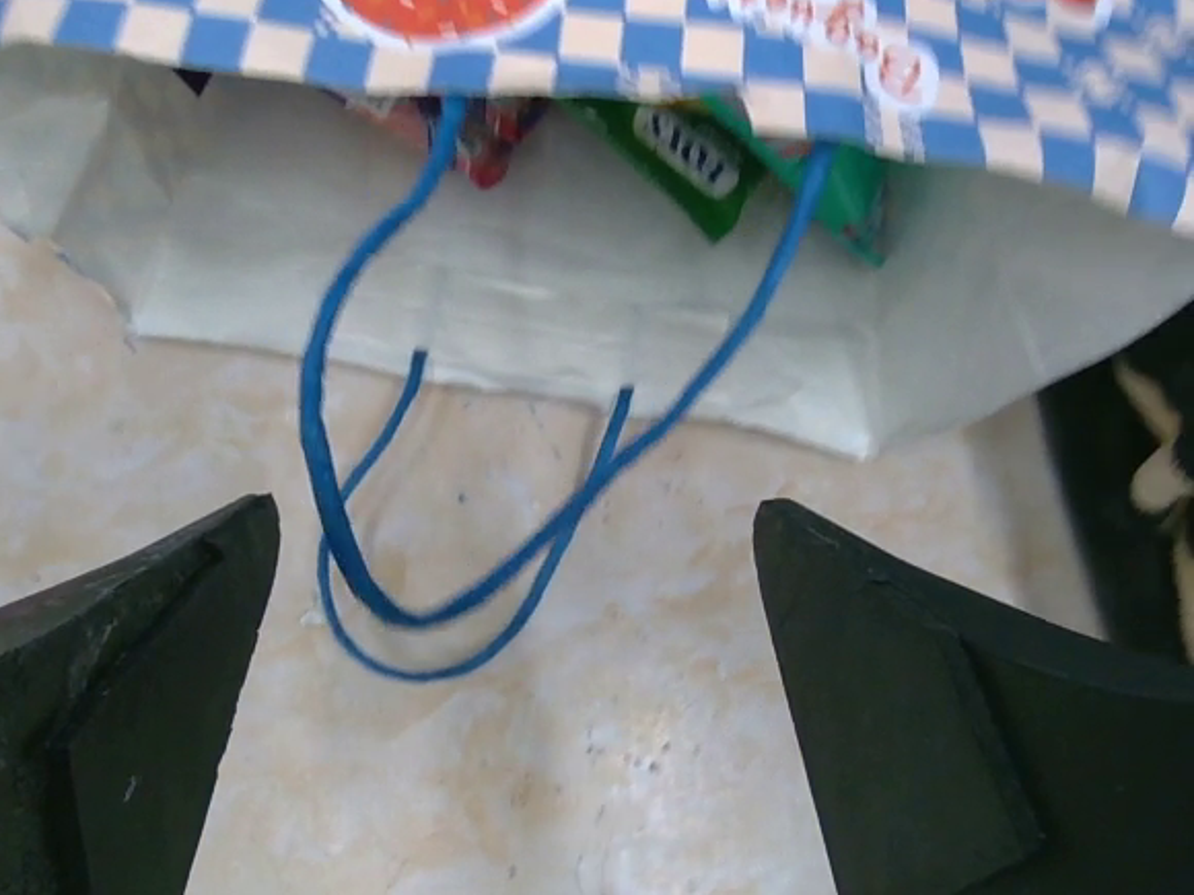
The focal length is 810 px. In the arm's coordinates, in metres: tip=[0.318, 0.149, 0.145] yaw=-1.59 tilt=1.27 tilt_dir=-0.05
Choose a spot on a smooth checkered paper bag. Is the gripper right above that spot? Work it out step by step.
Smooth checkered paper bag: at (999, 50)
Spot straight below the gripper: (486, 620)
Gap right in the image: about 0.096 m
Gap up in the image: about 0.092 m
Image right, in the arm's axes = (cos(yaw), sin(yaw)) = (cos(-1.59), sin(-1.59)) = (-0.019, -1.000)
Image up, in the arm's axes = (-sin(yaw), cos(yaw)) = (1.000, -0.019)
Move = gap right * image right + gap up * image up = 0.096 * (-0.019, -1.000) + 0.092 * (1.000, -0.019) = (0.090, -0.098) m
New position = tip + move = (0.318, 0.149) + (0.090, -0.098) = (0.408, 0.051) m
Distance to move = sqrt(0.090^2 + (-0.098)^2) = 0.133 m
Lined up (within 0.02 m)? 0.133 >= 0.02, so no
